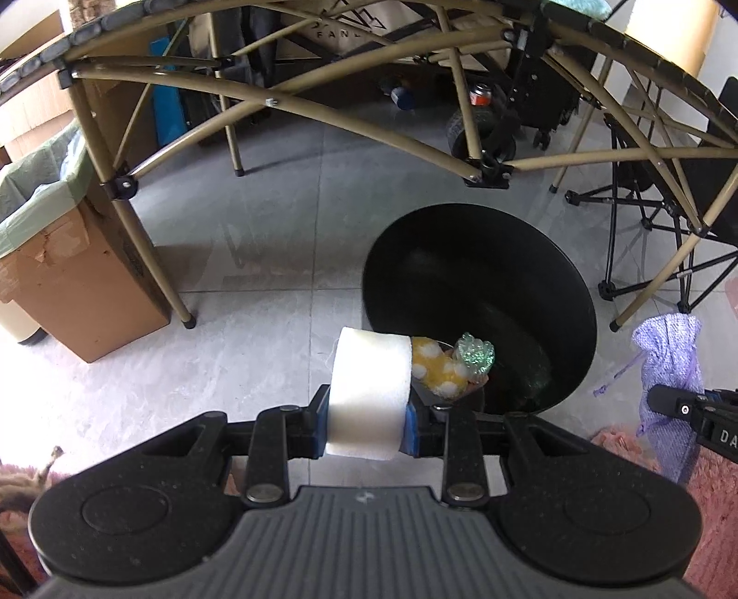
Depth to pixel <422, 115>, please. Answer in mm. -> 973 millimetres
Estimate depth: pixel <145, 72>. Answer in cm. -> 18.7 centimetres
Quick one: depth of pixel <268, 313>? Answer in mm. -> 574 millimetres
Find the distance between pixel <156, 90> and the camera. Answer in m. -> 0.685 metres
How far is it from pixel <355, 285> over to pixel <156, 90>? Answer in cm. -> 81.0 centimetres
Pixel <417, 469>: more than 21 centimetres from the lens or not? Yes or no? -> yes
